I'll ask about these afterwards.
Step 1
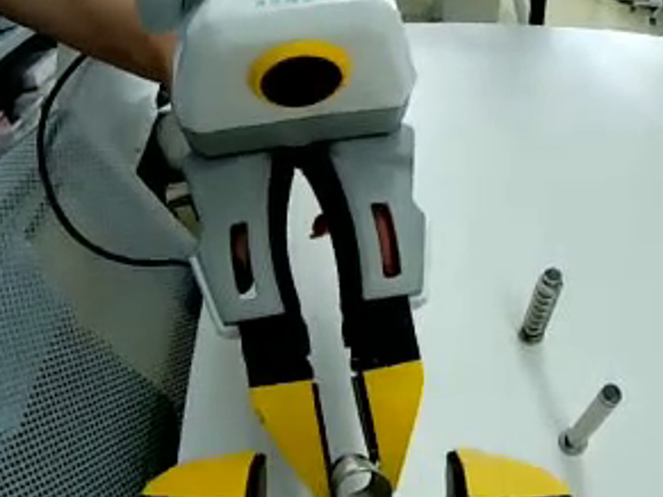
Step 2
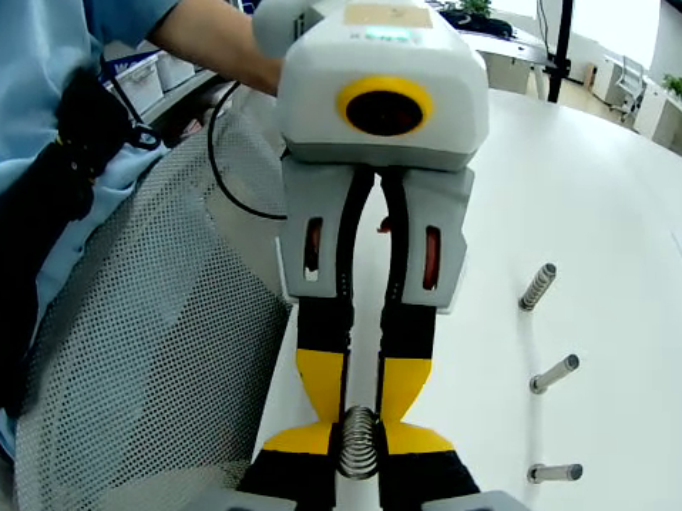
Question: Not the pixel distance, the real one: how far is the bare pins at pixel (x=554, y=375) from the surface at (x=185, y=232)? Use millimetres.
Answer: 310

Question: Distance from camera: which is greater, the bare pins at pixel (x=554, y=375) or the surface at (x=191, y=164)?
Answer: surface at (x=191, y=164)

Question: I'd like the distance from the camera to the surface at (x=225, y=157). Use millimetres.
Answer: 259

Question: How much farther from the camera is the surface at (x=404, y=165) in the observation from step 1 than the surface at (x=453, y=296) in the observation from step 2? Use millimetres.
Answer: 51

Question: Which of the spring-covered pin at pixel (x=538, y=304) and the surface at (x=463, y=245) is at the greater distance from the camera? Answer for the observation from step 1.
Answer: surface at (x=463, y=245)

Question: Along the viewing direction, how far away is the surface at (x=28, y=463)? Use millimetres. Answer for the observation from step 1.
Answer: 193

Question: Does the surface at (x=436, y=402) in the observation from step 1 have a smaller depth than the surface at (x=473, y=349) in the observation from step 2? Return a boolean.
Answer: False

